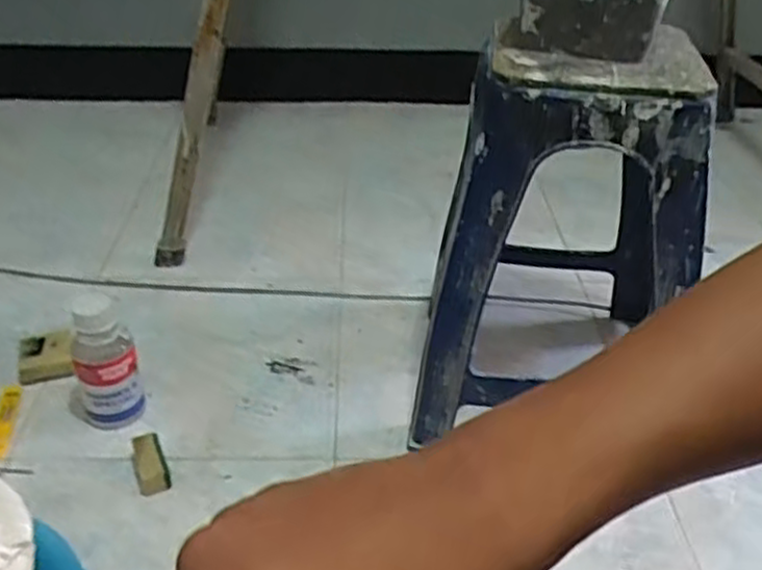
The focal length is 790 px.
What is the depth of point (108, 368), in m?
0.941
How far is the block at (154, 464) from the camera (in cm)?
93.1
